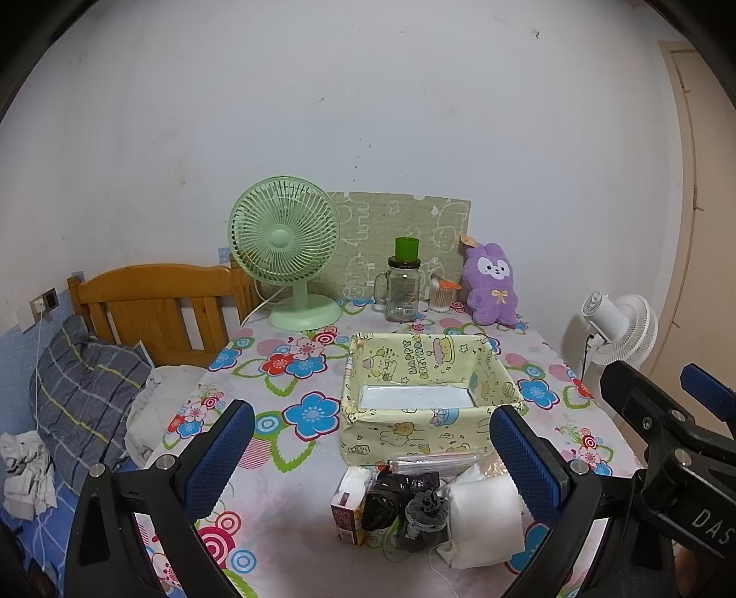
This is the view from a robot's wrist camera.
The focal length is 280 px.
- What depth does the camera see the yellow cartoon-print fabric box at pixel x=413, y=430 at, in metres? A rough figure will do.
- About 0.26 metres.
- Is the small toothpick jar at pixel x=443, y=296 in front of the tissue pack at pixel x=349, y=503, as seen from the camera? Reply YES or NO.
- NO.
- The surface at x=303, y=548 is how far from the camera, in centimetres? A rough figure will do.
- About 20 centimetres.
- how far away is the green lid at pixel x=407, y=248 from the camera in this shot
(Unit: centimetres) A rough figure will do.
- About 59 centimetres.
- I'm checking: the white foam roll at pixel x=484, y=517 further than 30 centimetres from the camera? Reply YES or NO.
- NO.
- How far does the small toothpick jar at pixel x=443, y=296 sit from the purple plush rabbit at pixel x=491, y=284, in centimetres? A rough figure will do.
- About 12 centimetres.
